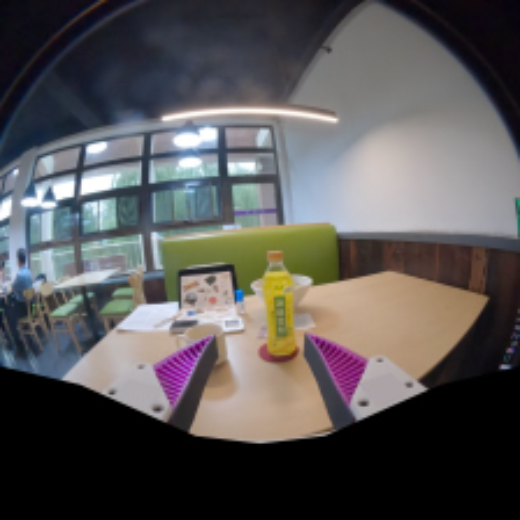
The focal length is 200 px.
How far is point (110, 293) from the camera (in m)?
1.660
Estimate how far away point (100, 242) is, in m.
2.303
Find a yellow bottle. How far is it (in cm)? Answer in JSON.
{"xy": [277, 300], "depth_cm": 40.1}
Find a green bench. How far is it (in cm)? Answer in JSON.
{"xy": [244, 251], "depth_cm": 139.7}
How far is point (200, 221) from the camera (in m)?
2.842
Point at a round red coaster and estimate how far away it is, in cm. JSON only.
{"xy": [277, 358], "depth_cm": 41.2}
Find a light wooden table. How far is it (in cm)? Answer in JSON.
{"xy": [384, 314], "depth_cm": 53.0}
